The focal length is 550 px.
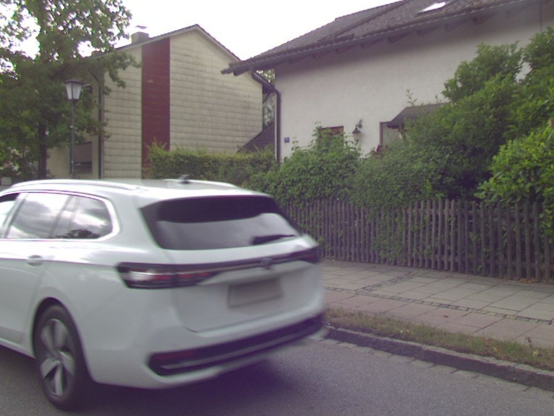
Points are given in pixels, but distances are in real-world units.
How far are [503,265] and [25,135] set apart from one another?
1859 cm

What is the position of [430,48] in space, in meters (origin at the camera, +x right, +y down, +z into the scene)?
(3.62, -3.67, 12.79)

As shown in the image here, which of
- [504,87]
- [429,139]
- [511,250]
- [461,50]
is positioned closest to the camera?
[511,250]

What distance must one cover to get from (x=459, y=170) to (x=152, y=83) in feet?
64.0

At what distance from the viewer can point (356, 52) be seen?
14.3m

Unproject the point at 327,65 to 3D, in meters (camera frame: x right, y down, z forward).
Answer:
(1.38, -3.80, 14.99)

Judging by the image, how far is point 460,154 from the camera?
8.63 m

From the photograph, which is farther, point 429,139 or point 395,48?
point 395,48

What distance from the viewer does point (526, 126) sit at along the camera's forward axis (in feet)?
25.3

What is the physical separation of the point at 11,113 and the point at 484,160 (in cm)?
1641

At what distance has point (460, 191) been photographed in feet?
27.9

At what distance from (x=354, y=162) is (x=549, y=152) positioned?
10.8 feet

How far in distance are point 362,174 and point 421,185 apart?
1100mm

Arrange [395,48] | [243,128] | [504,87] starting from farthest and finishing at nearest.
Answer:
[243,128]
[395,48]
[504,87]

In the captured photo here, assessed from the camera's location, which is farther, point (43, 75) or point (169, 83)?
point (169, 83)

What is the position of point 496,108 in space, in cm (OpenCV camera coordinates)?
(332, -147, 822)

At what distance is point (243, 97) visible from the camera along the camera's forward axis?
95.4ft

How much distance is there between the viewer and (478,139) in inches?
331

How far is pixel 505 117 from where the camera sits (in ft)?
27.2

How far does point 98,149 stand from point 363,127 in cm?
1399

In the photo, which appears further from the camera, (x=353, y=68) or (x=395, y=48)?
(x=353, y=68)

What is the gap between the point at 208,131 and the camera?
27579 mm

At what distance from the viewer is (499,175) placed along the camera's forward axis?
7513mm
